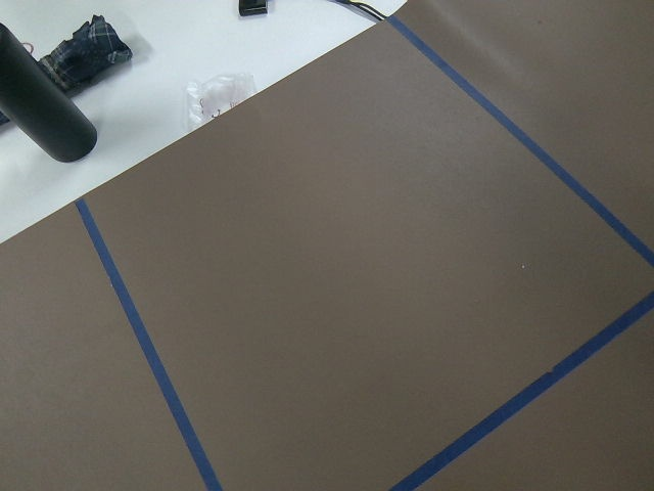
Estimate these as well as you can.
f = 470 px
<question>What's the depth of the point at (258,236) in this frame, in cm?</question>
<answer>45.8 cm</answer>
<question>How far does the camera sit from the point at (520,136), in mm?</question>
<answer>470 mm</answer>
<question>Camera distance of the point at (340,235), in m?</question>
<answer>0.449 m</answer>
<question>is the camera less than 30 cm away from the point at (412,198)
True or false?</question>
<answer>False</answer>
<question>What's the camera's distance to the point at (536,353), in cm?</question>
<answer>38.8 cm</answer>
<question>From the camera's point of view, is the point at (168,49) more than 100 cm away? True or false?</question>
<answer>False</answer>
